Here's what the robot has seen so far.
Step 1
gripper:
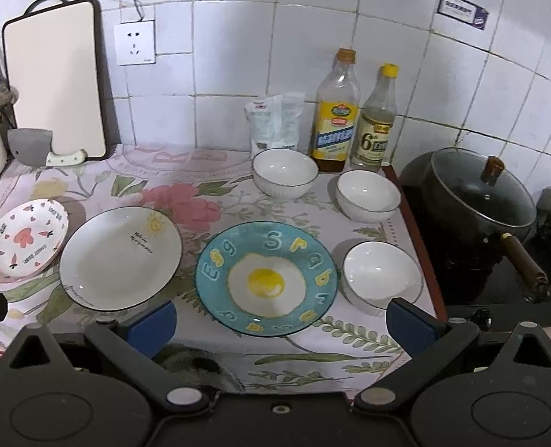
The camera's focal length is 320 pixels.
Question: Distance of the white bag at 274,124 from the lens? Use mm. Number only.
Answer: 631

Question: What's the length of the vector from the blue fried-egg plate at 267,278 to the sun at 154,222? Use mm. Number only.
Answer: 202

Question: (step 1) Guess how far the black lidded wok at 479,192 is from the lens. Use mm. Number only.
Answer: 510

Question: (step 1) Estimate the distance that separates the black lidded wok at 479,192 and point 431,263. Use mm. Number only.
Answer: 164

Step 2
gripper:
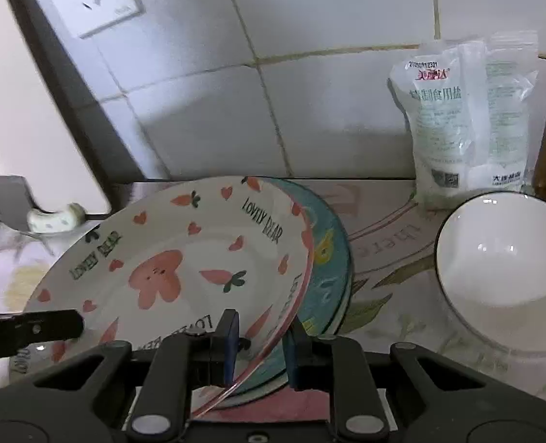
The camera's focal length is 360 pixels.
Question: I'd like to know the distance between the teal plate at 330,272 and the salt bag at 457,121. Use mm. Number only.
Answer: 142

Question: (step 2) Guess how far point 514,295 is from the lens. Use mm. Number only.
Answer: 213

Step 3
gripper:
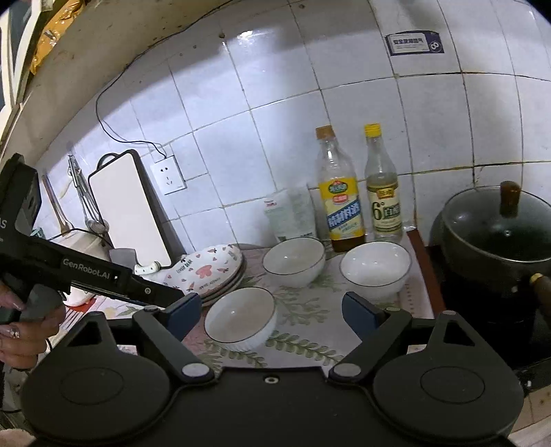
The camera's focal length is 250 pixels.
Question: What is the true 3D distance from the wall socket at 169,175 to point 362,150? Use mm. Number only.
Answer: 469

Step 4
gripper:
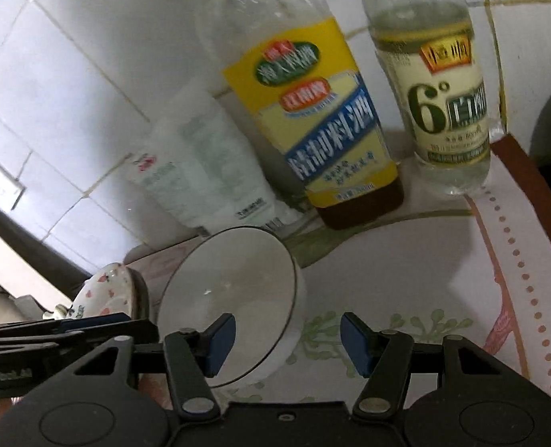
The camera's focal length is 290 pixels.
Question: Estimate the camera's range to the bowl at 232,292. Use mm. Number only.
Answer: 225

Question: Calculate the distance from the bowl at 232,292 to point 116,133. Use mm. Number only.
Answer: 187

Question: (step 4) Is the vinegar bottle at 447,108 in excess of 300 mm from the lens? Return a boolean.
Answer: false

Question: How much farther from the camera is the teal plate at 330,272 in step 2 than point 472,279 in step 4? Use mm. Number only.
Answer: 70

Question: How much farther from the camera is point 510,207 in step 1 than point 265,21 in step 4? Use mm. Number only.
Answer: 360

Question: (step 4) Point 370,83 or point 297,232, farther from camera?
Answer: point 297,232

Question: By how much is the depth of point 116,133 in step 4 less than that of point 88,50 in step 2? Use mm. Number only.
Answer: 45

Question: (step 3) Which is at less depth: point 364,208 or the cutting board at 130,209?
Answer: point 364,208

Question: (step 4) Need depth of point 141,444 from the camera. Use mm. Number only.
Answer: 39

